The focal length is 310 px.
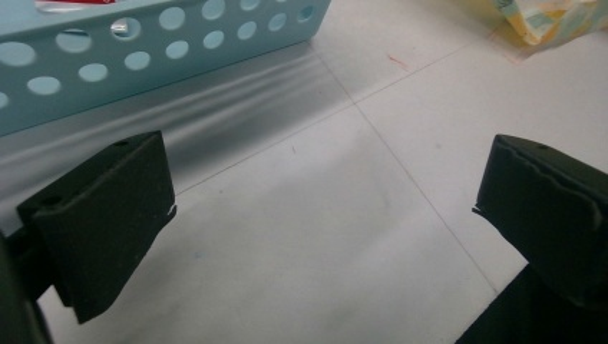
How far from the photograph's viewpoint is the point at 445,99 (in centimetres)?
17.3

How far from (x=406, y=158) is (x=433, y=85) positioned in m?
0.054

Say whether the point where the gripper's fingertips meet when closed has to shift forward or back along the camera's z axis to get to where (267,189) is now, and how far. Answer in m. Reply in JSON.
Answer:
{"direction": "forward", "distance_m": 0.023}

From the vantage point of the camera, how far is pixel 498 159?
0.079m

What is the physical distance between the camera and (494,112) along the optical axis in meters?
0.178

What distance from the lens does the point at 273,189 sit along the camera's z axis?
131 mm

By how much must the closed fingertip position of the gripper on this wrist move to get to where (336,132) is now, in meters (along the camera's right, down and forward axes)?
(0.011, -0.014, 0.042)

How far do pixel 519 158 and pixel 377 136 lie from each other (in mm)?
83

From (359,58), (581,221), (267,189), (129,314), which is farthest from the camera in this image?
(359,58)

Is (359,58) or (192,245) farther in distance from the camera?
(359,58)

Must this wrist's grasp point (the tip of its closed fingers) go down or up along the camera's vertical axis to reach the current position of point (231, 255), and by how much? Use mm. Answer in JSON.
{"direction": "down", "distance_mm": 36}

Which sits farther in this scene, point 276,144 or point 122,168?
point 276,144

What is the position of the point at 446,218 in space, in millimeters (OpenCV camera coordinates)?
(67, 22, 145)

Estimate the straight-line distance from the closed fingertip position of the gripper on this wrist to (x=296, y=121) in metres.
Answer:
0.044

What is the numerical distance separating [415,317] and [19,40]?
0.160 m

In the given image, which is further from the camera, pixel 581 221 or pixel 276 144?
pixel 276 144

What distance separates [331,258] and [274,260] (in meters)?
0.023

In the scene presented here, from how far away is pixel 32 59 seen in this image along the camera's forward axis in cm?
9.2

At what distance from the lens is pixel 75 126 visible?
0.400ft

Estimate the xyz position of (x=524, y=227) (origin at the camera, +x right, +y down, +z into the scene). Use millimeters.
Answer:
(53, 13, 74)

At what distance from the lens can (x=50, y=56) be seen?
94 millimetres

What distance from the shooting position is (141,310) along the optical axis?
0.105m

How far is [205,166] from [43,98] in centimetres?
5.9

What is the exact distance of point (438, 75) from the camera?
0.179 metres

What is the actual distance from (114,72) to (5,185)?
0.179 feet

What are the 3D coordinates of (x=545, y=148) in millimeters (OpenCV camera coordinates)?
(60, -6, 76)

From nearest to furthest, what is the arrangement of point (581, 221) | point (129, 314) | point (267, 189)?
point (581, 221) < point (129, 314) < point (267, 189)
